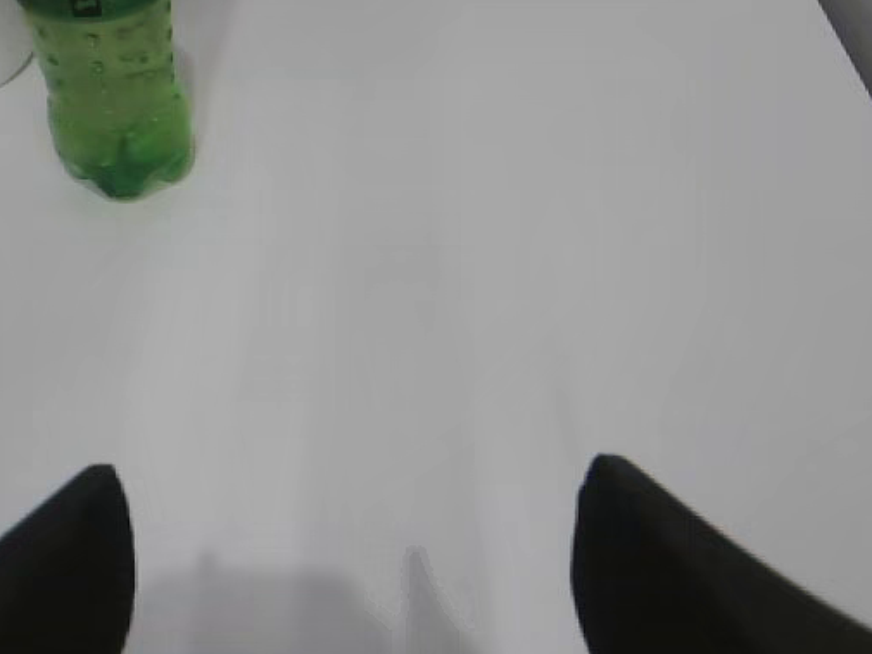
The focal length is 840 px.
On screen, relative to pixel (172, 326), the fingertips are lower.
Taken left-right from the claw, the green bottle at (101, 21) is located 8 cm to the left.
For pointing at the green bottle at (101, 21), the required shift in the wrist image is up.
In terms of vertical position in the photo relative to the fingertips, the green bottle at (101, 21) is further up.
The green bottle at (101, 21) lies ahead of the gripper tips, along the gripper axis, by 21 cm.
